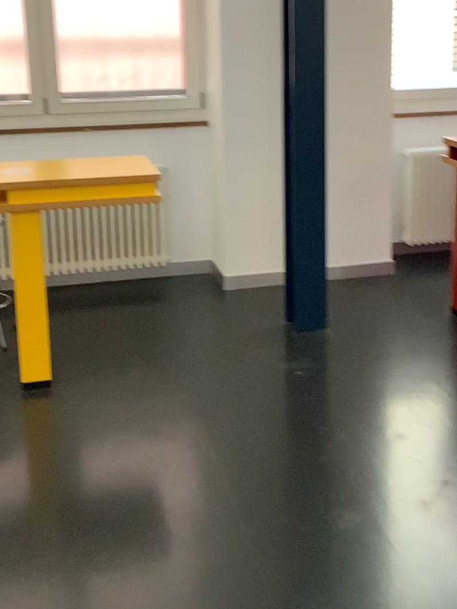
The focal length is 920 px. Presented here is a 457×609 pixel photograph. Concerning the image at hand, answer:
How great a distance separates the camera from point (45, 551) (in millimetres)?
2817

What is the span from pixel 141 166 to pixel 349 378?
1.25 metres

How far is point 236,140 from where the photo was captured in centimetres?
493

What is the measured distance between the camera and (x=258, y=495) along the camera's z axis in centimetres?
307

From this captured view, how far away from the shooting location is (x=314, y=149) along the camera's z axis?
4.24 m

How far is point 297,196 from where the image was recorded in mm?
4331

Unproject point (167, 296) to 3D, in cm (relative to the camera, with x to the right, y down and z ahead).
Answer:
(-33, -5, 503)

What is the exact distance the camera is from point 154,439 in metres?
3.46

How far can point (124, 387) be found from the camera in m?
3.90

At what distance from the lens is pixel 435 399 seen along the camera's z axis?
3701mm

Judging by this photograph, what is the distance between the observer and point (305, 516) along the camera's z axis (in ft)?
9.65

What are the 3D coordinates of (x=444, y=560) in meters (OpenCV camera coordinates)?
(0.62, 0.73, 2.71)

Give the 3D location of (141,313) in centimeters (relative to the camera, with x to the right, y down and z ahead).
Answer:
(-44, 4, 478)
